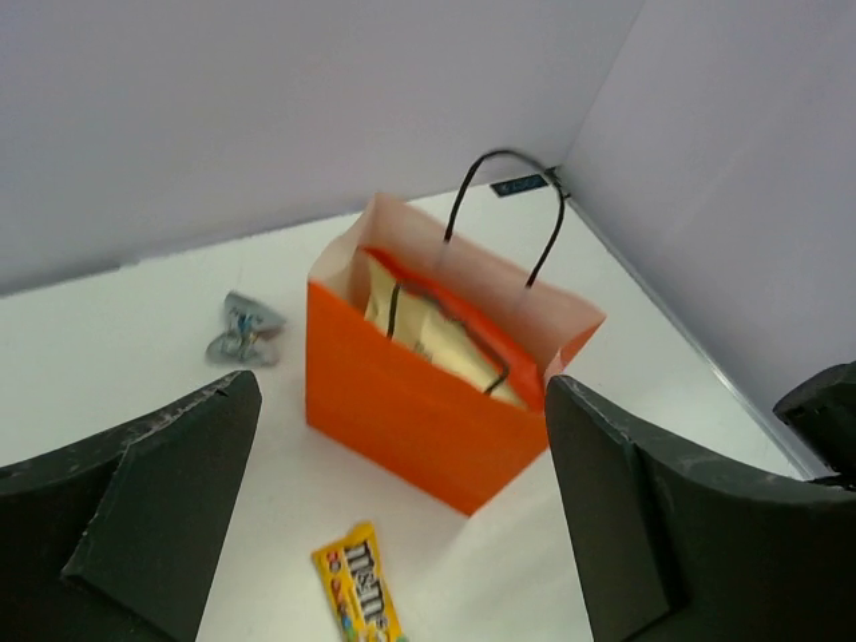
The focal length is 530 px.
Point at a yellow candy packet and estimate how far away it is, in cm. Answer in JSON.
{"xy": [349, 567], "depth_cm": 49.6}
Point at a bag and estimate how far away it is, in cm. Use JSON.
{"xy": [459, 442], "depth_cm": 43.0}
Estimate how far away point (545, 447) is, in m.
0.38
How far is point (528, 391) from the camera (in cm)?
38.1
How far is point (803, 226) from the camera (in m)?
0.63
